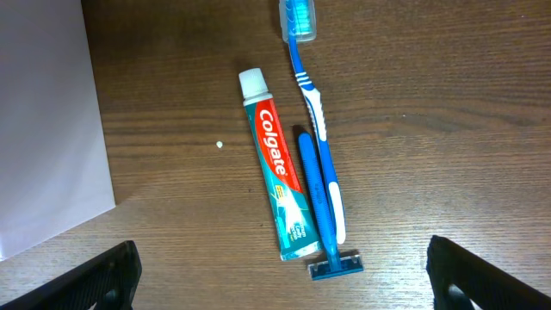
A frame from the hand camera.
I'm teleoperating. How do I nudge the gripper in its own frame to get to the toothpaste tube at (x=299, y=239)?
19 millimetres to the right, then 75 millimetres down, then 93 millimetres forward
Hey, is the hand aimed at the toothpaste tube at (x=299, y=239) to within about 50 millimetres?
No
